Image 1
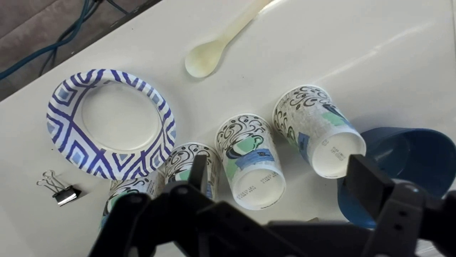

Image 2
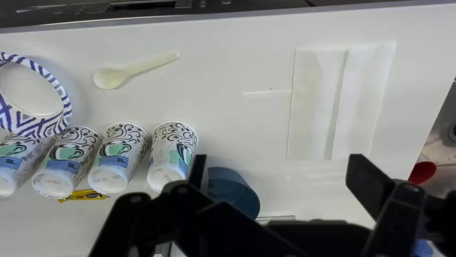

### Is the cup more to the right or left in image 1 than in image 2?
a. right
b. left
a

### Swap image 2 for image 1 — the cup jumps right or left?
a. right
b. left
a

